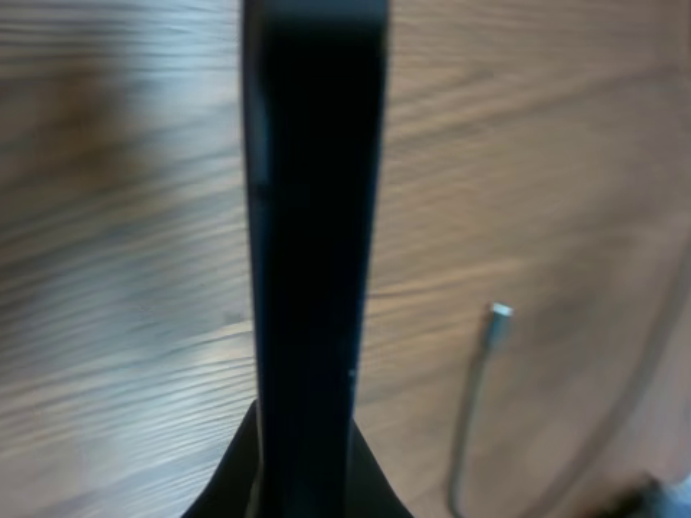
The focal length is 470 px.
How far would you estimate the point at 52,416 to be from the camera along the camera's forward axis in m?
0.20

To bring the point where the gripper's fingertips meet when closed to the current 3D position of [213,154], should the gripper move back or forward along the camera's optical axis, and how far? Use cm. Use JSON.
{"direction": "forward", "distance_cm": 10.6}

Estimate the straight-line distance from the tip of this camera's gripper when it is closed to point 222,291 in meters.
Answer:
0.14

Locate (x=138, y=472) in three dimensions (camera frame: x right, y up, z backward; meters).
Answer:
(-0.108, -0.112, -0.235)

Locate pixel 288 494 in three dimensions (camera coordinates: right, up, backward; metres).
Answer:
(-0.008, -0.031, -0.061)

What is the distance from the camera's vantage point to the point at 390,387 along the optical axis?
0.31m

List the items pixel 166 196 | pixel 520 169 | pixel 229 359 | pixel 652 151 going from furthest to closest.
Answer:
pixel 652 151 → pixel 520 169 → pixel 229 359 → pixel 166 196

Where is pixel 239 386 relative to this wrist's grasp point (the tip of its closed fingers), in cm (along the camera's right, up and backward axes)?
(-4.9, -3.5, -15.4)

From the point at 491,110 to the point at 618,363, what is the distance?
315mm

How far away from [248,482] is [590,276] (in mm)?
384

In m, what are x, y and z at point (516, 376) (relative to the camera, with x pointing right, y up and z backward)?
(0.134, -0.093, -0.380)

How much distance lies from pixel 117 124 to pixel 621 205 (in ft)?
1.17

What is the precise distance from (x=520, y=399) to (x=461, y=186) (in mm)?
210

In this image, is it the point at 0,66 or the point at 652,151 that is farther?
the point at 652,151

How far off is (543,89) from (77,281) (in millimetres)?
275

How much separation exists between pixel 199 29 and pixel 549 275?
0.29 m

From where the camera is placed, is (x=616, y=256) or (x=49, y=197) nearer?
(x=49, y=197)

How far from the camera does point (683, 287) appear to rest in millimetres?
472

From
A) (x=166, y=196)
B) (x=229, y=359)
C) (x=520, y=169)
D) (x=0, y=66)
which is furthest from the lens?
(x=520, y=169)

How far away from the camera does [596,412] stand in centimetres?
47.3

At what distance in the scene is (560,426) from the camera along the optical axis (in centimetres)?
44.7

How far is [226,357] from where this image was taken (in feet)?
0.78

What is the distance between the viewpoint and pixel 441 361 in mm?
327

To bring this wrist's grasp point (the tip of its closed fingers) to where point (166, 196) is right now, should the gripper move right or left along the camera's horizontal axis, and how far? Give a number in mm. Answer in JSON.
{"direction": "left", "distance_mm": 69}

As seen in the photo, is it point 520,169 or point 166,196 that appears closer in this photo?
point 166,196

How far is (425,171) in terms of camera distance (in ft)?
0.86

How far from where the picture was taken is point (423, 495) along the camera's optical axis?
0.38 m
